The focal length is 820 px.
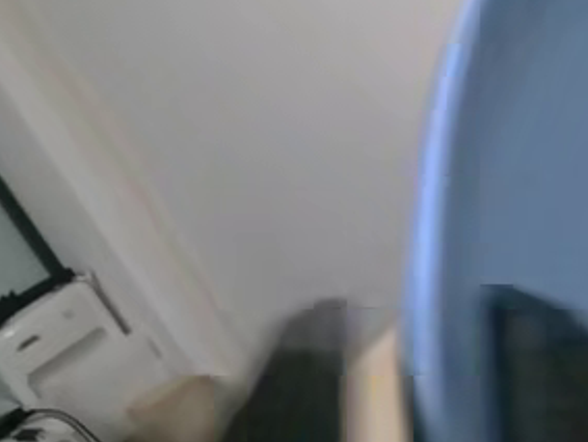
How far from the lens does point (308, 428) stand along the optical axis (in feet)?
0.234

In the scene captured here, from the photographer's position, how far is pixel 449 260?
8.7 cm

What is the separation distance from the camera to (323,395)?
75 millimetres

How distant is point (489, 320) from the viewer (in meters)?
0.081

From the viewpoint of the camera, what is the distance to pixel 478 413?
77mm

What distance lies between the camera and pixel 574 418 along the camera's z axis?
6.9 centimetres

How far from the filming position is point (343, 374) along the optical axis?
7.8 centimetres
